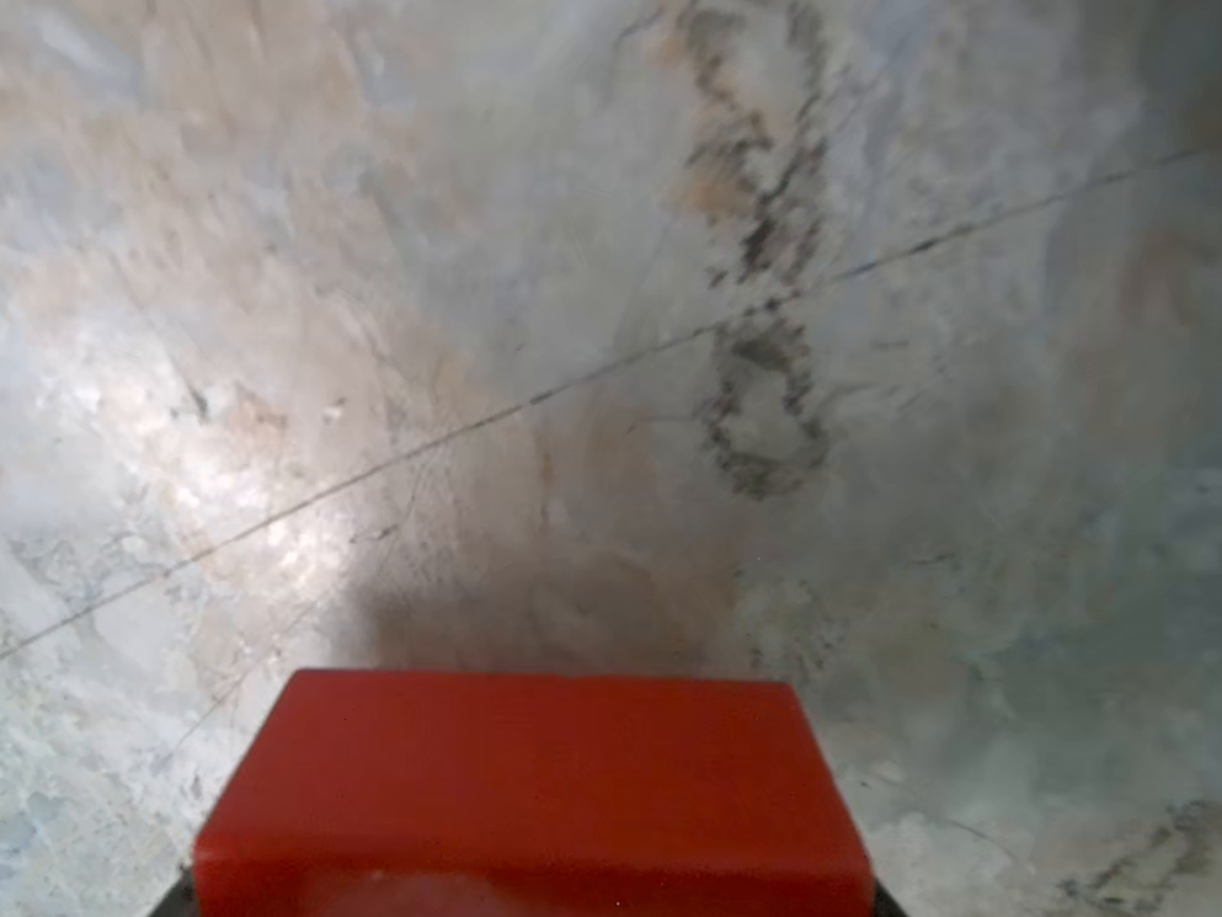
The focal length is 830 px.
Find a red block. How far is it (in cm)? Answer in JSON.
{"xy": [539, 885], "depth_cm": 7.4}
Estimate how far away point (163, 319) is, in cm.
9.8
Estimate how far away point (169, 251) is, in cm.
9.6
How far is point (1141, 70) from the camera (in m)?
0.090
